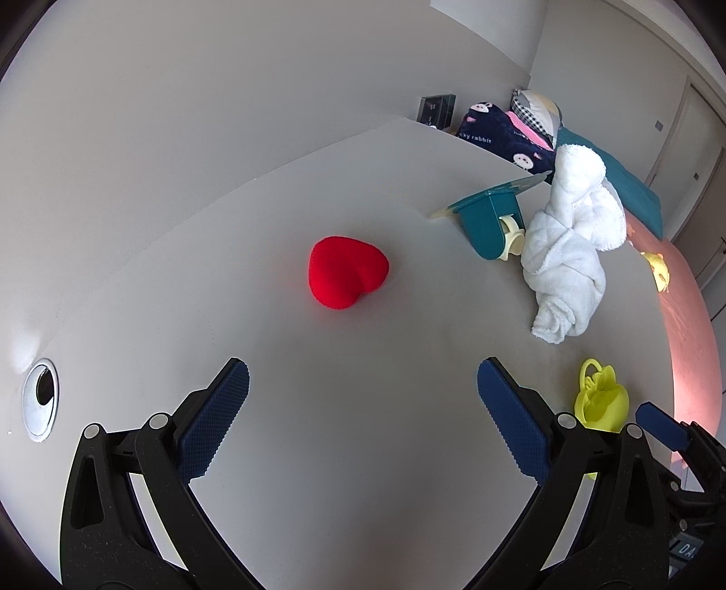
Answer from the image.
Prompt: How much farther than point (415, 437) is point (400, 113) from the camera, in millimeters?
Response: 268 mm.

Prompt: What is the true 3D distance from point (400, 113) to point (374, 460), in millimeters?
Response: 463 mm.

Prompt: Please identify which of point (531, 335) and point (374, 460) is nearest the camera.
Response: Point (374, 460).

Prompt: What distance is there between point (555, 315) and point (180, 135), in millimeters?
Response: 289 mm.

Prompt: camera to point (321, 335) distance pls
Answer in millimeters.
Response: 150 mm.

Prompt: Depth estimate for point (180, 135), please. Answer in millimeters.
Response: 148 mm.

